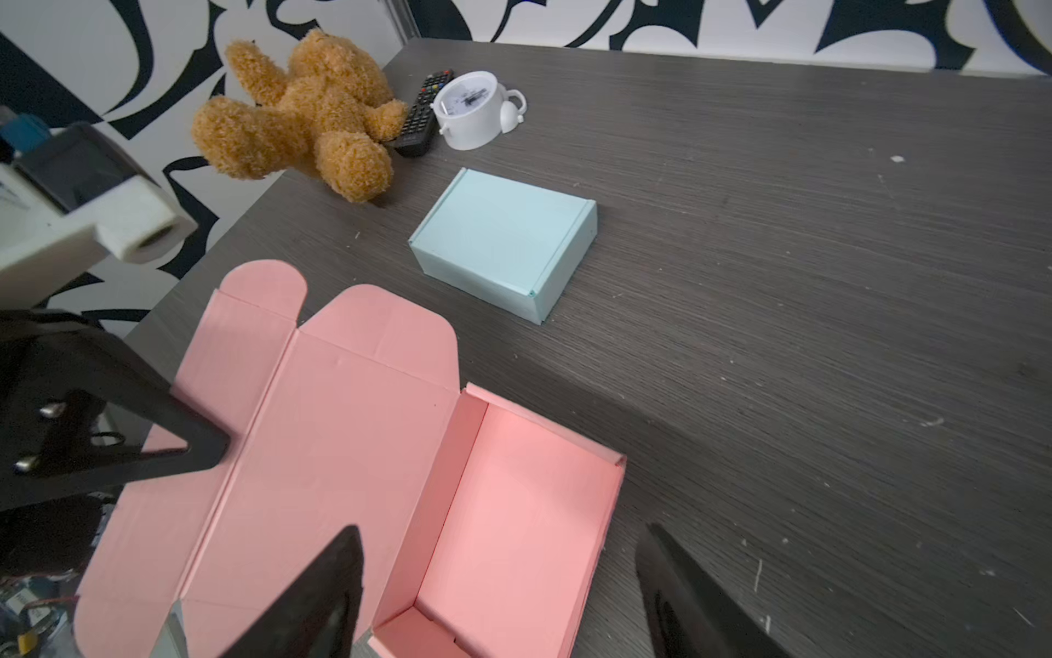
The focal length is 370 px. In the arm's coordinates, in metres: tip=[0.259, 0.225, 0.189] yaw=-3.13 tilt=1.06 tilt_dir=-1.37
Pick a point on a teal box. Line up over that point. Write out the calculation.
Teal box: pixel (502, 238)
Going straight down, the gripper lands at: (581, 562)
Offset right in the image ≈ -0.037 m
Offset up in the image ≈ 0.234 m
Image right, in the arm's axes = (cos(yaw), sin(yaw)) = (cos(-3.13), sin(-3.13)) = (-1.000, -0.012)
Image up, in the arm's axes = (-sin(yaw), cos(yaw)) = (0.012, -1.000)
Move = offset right × image right + offset up × image up = -0.037 × (-1.000, -0.012) + 0.234 × (0.012, -1.000) = (0.040, -0.234) m
New position = tip + move = (0.259, 0.225) + (0.040, -0.234) = (0.299, -0.009) m
Length of the move = √(0.040² + (-0.234)²) = 0.237 m
Lined up before the move (within 0.02 m)? 0.237 ≥ 0.02, so no
